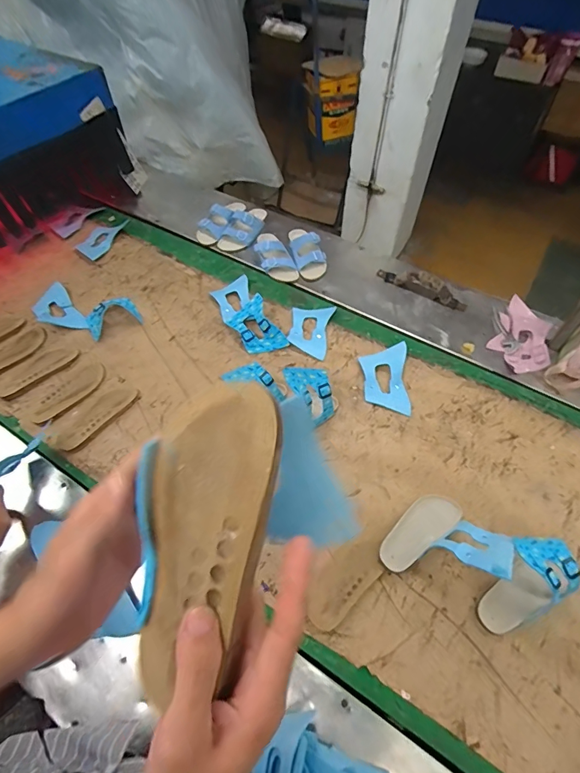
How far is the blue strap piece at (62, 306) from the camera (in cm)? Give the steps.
Edge pixels: (54, 282), (86, 329)
Real size: about 16.9 cm
Size in pixels = sqrt((86 - 54)^2 + (329 - 282)^2) = 57 px
Focal length: about 400 px
Distance = focal length * real size / size in pixels = 400 * 16.9 / 57 = 118.6 cm
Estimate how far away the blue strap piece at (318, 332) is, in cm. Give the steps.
Edge pixels: (319, 308), (320, 360)
Real size: about 14.8 cm
Size in pixels = sqrt((320 - 319)^2 + (360 - 308)^2) = 52 px
Distance = focal length * real size / size in pixels = 400 * 14.8 / 52 = 113.8 cm
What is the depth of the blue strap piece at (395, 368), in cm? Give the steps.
Edge pixels: (401, 341), (407, 416)
Real size: about 19.2 cm
Size in pixels = sqrt((407 - 401)^2 + (416 - 341)^2) = 75 px
Distance = focal length * real size / size in pixels = 400 * 19.2 / 75 = 102.4 cm
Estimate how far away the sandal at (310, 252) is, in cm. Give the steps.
Edge pixels: (298, 229), (316, 280)
Real size: about 17.8 cm
Size in pixels = sqrt((316 - 298)^2 + (280 - 229)^2) = 54 px
Distance = focal length * real size / size in pixels = 400 * 17.8 / 54 = 131.9 cm
